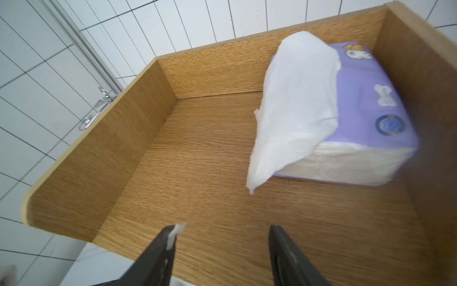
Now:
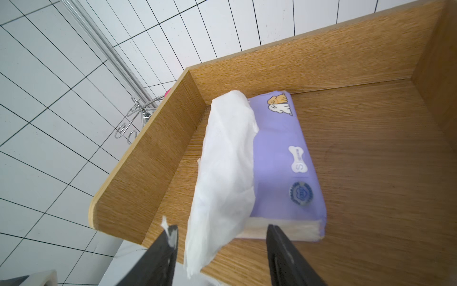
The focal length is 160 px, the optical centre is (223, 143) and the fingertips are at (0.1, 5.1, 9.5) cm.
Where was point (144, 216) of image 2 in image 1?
[97, 211]
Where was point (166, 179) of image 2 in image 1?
[127, 172]
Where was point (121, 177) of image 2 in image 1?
[67, 168]
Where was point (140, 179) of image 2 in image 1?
[92, 171]
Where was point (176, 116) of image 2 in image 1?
[141, 107]
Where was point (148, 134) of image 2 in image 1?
[104, 122]
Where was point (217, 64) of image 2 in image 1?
[187, 55]
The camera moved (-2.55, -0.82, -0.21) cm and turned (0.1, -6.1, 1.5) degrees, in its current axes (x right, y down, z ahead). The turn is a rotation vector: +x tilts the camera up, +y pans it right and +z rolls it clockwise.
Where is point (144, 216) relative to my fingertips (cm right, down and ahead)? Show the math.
Match in image 1: (97, 211)
Lens distortion: small
Without the rotation = (97, 211) rotated by (-0.1, 6.1, -1.5) degrees = (124, 209)
Disparity in x = 124 − 144 = -20 px
Pixels from centre = 124 − 223 = -99 px
Depth = (focal length × move right − pixels from centre × move ahead) ÷ disparity = (160 × (-2.55) − (-99) × (-0.21)) ÷ (-20) = (-408 − 20.79) ÷ (-20) = -428.79 ÷ (-20) = 21.4 cm
Right of the camera ≈ -10.6 cm
Down from the camera ≈ 9.1 cm
From the fingertips = (right, down, depth) − fingertips = (-10.6, 9.1, 21.4) − (0.1, 5.1, 9.5) = (-10.7, 4.0, 11.9) cm
Between the fingers? no
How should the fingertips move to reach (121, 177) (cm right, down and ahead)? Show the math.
Match in image 1: (67, 168)
Lens distortion: small
Without the rotation = (67, 168) rotated by (-0.1, 6.1, -1.5) degrees = (98, 170)
Disparity in x = 98 − 121 = -23 px
Pixels from centre = 98 − 223 = -125 px
Depth = (focal length × move right − pixels from centre × move ahead) ÷ disparity = (160 × (-2.55) − (-125) × (-0.21)) ÷ (-23) = (-408 − 26.25) ÷ (-23) = -434.25 ÷ (-23) = 18.9 cm
Right of the camera ≈ -12.1 cm
Down from the camera ≈ 3.8 cm
From the fingertips = (right, down, depth) − fingertips = (-12.1, 3.8, 18.9) − (0.1, 5.1, 9.5) = (-12.2, -1.3, 9.4) cm
Between the fingers? no
